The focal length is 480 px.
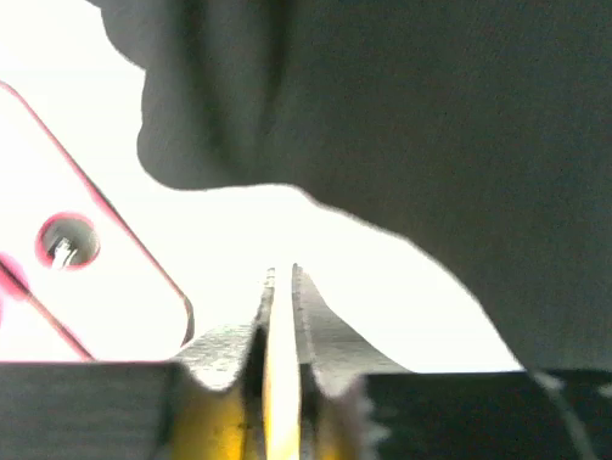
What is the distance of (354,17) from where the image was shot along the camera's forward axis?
96mm

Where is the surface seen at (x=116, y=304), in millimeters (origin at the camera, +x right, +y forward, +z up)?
(-102, 252, -40)

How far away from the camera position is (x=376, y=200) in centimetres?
12.2

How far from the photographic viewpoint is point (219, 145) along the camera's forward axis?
13.5 centimetres

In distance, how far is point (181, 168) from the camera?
0.147 meters

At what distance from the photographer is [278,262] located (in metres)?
0.177

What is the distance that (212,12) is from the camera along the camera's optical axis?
0.357ft

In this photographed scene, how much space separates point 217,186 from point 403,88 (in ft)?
0.221

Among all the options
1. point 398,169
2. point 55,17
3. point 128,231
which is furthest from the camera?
point 128,231

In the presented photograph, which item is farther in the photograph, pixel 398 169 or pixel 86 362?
pixel 398 169

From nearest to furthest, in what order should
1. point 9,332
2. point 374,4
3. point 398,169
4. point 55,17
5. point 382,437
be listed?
point 382,437
point 374,4
point 398,169
point 55,17
point 9,332

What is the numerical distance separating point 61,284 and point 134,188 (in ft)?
0.218

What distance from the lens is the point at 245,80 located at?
11.8 centimetres

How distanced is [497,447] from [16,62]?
241mm

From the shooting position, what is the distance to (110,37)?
0.132m

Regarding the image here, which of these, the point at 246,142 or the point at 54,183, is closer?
the point at 246,142

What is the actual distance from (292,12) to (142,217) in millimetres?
164

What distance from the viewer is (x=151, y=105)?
13.6 centimetres

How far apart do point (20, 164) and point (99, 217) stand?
45 mm

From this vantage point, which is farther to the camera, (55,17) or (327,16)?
(55,17)

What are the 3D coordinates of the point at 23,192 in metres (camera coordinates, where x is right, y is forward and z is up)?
(-0.138, 0.226, 0.018)

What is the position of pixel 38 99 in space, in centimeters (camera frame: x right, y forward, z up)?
(-12.8, 21.9, 6.2)
